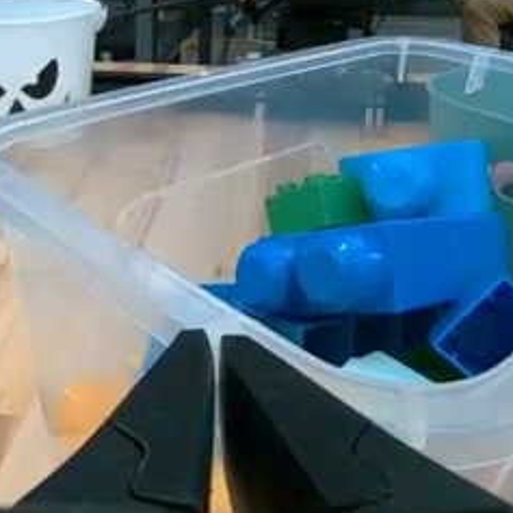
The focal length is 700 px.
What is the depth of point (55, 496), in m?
0.059
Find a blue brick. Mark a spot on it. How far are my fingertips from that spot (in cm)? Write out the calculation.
Where the fingertips would meet: at (221, 368), depth ≈ 11.0 cm
Blue brick: at (423, 180), depth ≈ 26.3 cm
Forward = object depth - fingertip depth = 26.3 - 11.0 = 15.3 cm
Right of the fingertips ≈ 9.0 cm
Down from the fingertips ≈ -4.3 cm
Total distance = √(forward² + right² + down²) = √(15.3² + 9.0² + (-4.3)²) = 18.3 cm
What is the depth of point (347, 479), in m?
0.062
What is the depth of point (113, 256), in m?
0.156
